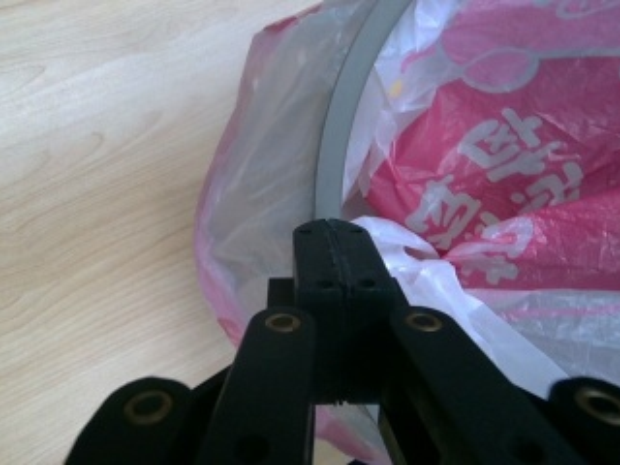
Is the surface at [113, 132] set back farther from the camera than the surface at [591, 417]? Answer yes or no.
Yes.
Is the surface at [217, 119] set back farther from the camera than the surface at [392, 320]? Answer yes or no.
Yes.
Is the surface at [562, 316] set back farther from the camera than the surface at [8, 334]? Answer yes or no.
No.
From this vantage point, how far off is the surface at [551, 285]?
About 22.3 centimeters.
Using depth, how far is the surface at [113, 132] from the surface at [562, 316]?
About 33.2 centimeters.
